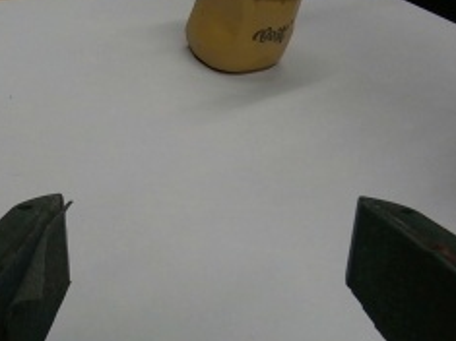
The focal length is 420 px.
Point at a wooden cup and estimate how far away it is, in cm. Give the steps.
Position in the image: (247, 24)
Endpoints: (187, 22), (293, 22)
Size in the image = 293 - 187 = 106 px
Actual size ≈ 8.1 cm
Depth = focal length · actual size / size in the image = 420 · 8.1 / 106 = 32.1 cm
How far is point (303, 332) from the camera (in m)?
0.19
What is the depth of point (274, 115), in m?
0.30
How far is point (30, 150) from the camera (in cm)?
24.0
